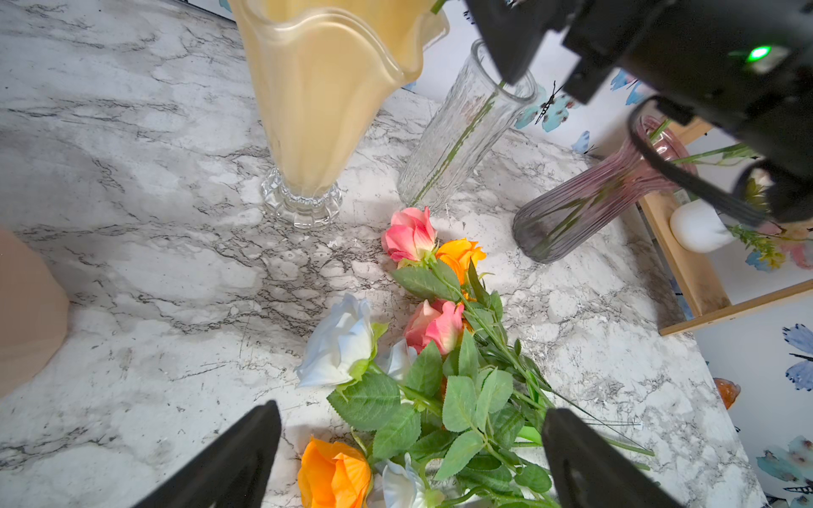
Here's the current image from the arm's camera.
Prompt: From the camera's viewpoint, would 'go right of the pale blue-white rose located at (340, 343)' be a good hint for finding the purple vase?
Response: yes

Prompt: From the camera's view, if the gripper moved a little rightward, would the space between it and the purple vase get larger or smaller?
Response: smaller

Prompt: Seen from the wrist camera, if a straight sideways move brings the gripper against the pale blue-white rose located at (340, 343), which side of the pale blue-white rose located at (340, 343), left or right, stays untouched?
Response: left

